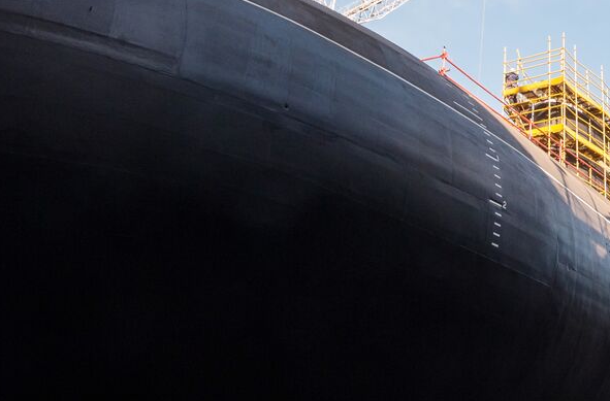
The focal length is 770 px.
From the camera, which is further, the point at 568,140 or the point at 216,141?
the point at 568,140

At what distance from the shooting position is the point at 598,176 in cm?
3035

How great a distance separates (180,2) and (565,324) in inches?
245

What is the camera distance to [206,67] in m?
6.63

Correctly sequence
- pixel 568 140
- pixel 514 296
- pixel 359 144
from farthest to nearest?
pixel 568 140 > pixel 514 296 > pixel 359 144

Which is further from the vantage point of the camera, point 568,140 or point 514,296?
point 568,140

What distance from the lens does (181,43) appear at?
21.7 ft

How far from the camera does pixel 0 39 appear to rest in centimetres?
614

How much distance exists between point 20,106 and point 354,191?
282 centimetres

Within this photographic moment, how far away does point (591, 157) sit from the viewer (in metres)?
29.8

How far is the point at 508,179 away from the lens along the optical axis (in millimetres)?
9209

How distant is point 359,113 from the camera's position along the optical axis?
7445 mm

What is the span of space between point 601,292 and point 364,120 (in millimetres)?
5370

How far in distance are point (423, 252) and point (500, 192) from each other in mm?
1824

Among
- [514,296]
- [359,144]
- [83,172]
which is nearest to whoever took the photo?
[83,172]

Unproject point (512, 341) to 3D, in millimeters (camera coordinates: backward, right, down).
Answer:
(-8758, 2413, 1635)

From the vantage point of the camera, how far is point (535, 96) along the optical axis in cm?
2929

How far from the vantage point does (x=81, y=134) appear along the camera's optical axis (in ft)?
20.0

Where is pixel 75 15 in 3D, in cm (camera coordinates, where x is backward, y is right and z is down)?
(-639, -181, -150)

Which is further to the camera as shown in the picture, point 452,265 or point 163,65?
point 452,265

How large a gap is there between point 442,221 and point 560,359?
3366mm

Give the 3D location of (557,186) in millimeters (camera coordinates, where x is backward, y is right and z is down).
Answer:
(-11054, 3780, -209)

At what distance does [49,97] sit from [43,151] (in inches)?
16.1
